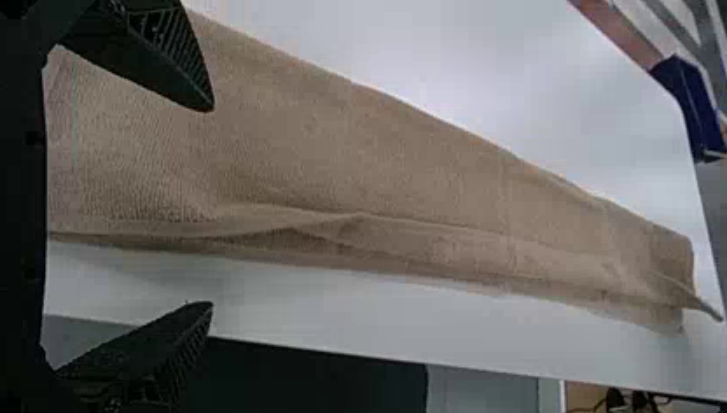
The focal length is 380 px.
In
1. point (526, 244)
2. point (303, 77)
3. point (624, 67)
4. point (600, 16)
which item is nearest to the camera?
point (303, 77)

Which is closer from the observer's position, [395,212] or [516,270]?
[395,212]

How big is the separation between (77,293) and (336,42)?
267 mm

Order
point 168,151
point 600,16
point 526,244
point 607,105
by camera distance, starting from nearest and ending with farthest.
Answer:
point 168,151 < point 526,244 < point 607,105 < point 600,16

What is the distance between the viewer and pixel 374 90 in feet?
1.067

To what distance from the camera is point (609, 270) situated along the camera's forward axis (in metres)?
0.455

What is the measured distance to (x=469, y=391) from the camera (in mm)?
1394

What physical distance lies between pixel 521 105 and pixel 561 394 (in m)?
1.541

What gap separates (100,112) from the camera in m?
0.212

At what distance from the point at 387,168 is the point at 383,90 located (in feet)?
0.262

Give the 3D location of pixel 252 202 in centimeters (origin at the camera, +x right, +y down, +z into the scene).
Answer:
(-7.5, -0.3, 25.6)

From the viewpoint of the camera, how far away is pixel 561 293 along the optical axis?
0.423 m

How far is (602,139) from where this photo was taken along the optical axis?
0.581m

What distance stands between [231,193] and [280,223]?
37mm

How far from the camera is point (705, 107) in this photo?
77.19 inches

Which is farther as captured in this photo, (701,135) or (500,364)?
(701,135)

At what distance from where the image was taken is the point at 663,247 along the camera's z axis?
0.556 m

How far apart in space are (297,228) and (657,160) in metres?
0.732

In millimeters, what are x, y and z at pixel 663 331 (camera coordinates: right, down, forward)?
(426, 178, 532)

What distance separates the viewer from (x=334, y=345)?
0.266 metres

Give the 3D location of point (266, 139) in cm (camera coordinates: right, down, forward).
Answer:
(-6.8, -4.7, 26.4)

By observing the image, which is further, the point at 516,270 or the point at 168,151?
the point at 516,270

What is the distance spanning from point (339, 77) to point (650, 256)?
51.9 cm
